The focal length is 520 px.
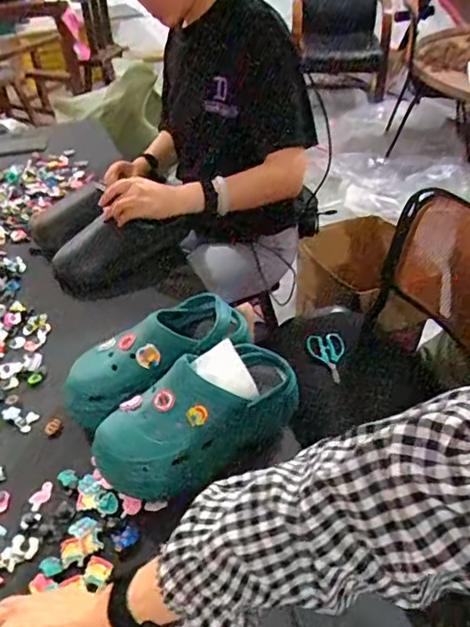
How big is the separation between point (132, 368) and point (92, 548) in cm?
21.2

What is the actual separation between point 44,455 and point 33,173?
2.565 ft

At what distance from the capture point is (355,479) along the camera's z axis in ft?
0.964

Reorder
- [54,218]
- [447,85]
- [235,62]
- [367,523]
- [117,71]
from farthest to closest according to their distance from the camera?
[447,85] → [117,71] → [54,218] → [235,62] → [367,523]

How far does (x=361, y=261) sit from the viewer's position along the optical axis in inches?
61.71

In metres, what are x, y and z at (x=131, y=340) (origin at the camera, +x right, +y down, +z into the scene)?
(-0.134, 0.035, 0.679)

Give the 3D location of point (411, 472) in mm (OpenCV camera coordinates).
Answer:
(88, 79, 261)

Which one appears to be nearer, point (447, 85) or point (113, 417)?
point (113, 417)

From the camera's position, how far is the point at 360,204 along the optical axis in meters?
2.673

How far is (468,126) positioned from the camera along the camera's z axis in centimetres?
256.1

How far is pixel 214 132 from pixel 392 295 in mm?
629

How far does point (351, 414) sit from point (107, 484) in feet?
2.752

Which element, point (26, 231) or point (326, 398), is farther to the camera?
point (326, 398)

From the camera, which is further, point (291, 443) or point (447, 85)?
point (447, 85)

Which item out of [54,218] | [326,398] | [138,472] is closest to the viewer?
[138,472]

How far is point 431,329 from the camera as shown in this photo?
1.367 meters

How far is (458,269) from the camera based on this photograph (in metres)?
1.157

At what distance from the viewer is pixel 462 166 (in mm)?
2610

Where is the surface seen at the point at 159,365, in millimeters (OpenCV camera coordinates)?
(-96, 66, 668)

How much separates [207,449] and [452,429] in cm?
38.1

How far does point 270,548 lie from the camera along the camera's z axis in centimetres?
34.9

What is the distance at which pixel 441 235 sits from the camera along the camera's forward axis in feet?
4.221

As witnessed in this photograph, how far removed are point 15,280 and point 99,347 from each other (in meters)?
0.351
